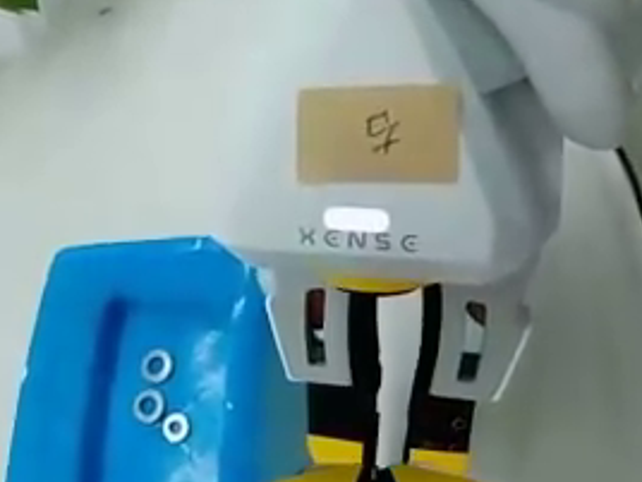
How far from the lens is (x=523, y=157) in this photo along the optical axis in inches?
3.23

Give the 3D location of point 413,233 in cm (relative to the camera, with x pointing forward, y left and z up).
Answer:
(7.7, -1.4, 0.1)

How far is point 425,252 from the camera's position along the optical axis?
0.255 feet

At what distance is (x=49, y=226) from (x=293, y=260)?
33.0 cm

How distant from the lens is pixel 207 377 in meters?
0.26

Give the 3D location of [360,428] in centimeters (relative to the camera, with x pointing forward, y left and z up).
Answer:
(16.6, -1.3, -6.5)

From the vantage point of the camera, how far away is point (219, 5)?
0.48 m

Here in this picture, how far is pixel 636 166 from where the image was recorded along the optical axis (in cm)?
32.7

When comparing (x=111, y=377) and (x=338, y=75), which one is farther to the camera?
(x=111, y=377)

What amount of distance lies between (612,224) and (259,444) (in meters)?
0.24

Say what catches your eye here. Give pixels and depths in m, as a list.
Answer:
- container (85, 452): 0.241 m

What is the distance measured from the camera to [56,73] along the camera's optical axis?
0.47m

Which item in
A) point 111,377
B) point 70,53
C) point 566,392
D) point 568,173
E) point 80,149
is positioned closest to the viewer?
point 566,392

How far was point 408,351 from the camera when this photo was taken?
10.00 inches

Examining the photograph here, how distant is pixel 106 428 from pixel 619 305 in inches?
11.56

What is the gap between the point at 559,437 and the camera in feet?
0.70

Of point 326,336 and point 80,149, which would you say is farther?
point 80,149

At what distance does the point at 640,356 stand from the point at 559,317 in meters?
0.05
